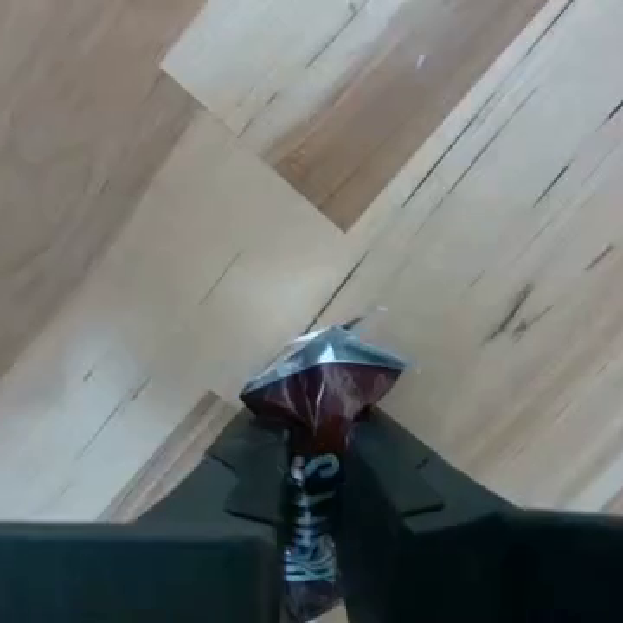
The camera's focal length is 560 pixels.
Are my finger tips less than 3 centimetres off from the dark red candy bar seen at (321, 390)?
Yes

